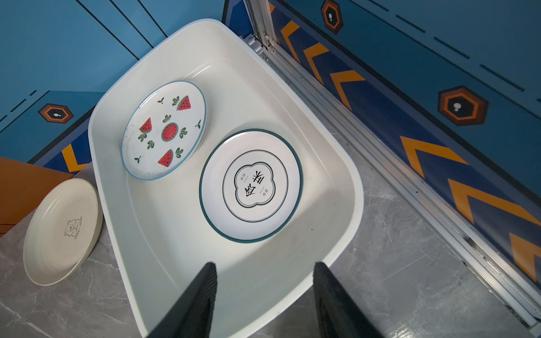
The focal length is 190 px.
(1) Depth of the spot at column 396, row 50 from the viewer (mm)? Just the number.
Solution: 221
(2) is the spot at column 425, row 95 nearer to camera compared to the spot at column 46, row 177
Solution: yes
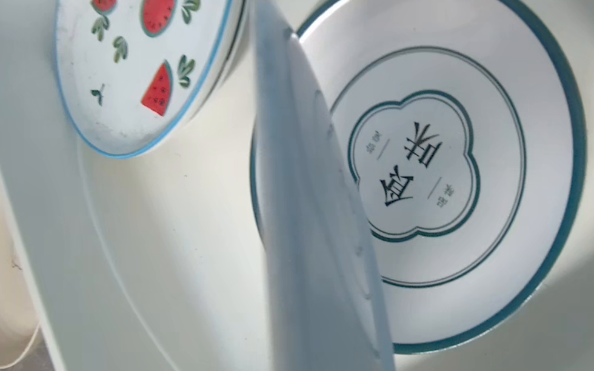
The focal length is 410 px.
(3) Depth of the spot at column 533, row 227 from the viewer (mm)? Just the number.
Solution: 171
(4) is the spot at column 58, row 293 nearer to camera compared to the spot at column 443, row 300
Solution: no
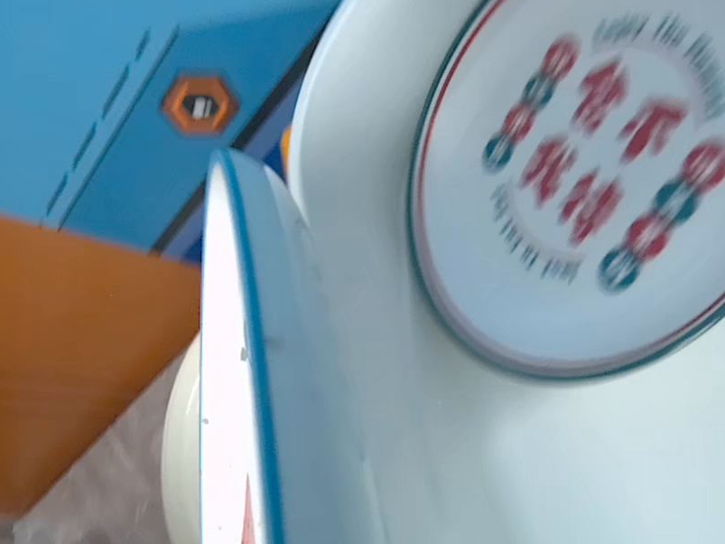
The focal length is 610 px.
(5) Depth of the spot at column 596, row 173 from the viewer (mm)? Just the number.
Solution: 264
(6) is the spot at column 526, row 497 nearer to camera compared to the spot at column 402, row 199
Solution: yes
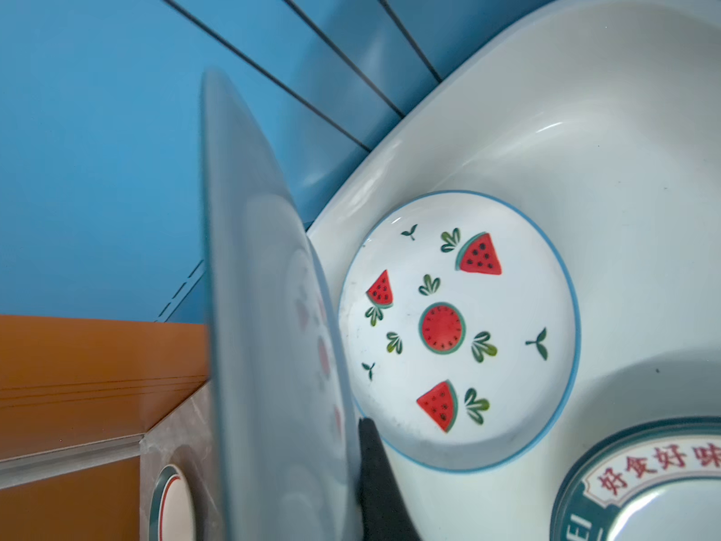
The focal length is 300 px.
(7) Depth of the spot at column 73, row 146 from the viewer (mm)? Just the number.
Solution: 175
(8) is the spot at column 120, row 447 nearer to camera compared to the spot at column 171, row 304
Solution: no
